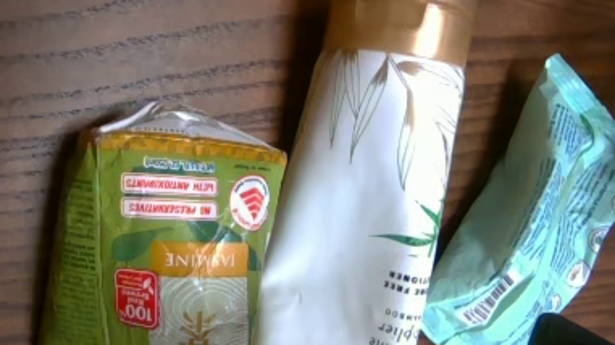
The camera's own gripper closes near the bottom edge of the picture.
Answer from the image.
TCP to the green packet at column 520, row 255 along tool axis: 10.0 centimeters
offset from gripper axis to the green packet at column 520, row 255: 11.3 centimeters to the right / 5.5 centimeters down
